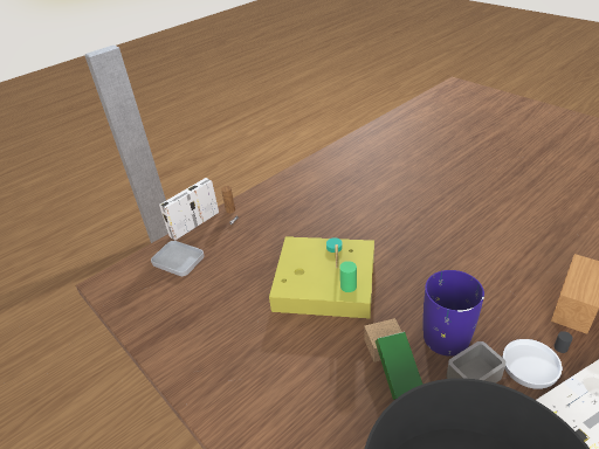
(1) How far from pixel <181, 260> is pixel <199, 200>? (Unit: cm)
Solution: 14 cm
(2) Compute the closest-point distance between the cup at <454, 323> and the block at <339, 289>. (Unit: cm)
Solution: 9 cm
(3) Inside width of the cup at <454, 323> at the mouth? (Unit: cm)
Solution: 8 cm
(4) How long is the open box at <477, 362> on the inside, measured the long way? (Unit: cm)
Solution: 6 cm
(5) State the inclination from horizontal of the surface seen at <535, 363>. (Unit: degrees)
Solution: 0 deg
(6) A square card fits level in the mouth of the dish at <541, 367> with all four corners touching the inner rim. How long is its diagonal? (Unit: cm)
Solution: 8 cm
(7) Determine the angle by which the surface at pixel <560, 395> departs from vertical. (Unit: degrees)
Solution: 90 deg
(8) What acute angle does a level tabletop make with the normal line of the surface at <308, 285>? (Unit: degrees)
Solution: 90 deg
